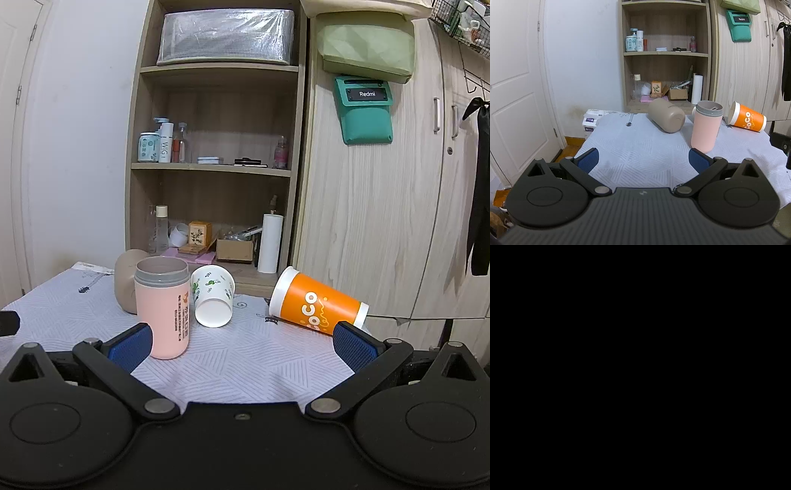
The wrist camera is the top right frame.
Input: how big is the tan cup near [666, 115] lengthwise
Roughly is fine. Say it as you would aloud.
Output: Twelve centimetres.
Input: What's the actual width across the tan cup near [666, 115]? Roughly is fine. Say it as you would aloud.
Output: Seven centimetres.
